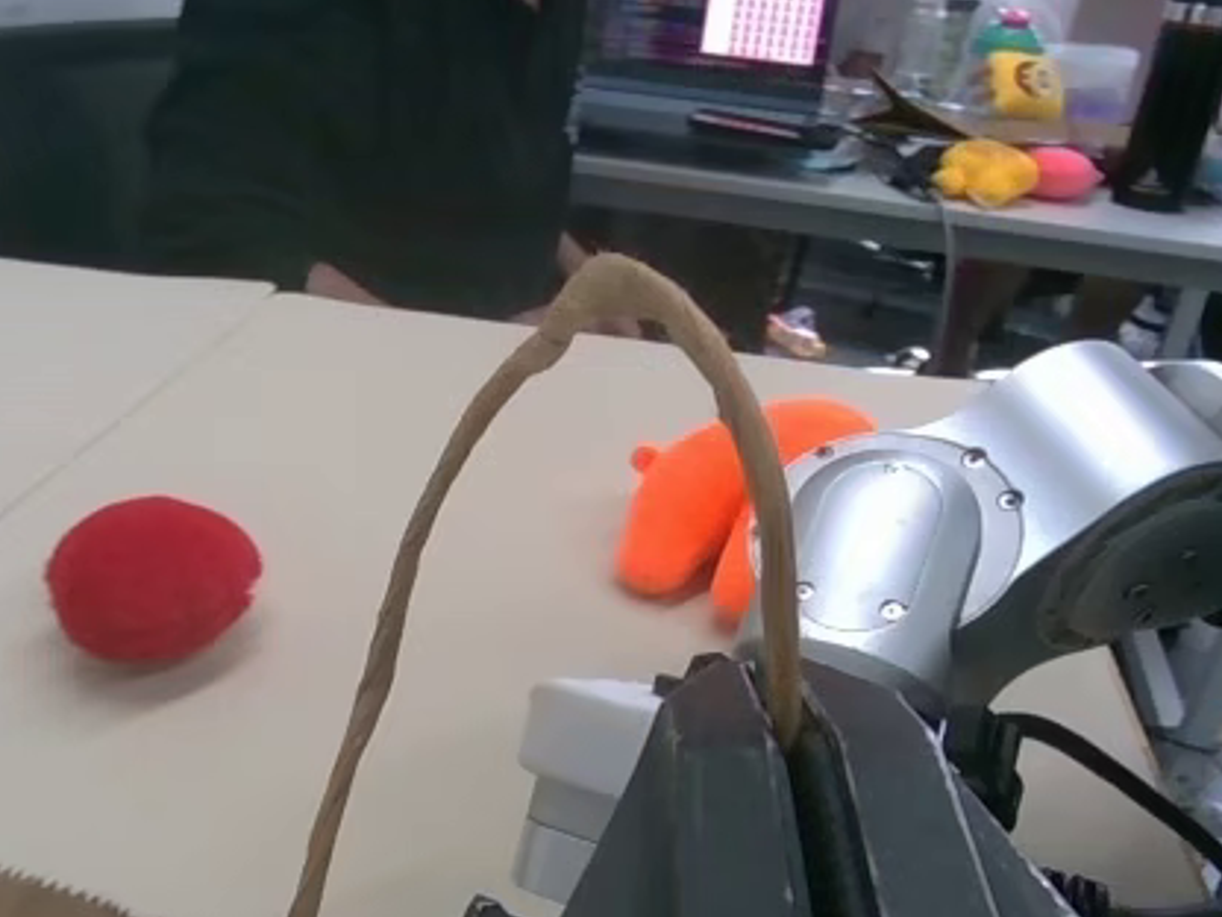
Q: For a 0.05 meters opening, is the red plush toy at pixel 151,577 narrow enough? True or false?
A: false
Q: Say the depth of the orange plush toy at pixel 691,515. Use m. Digits only.
A: 0.434
Q: What's the camera depth reading for the tan loop handle at pixel 574,310? Use m. Digits only.
A: 0.115
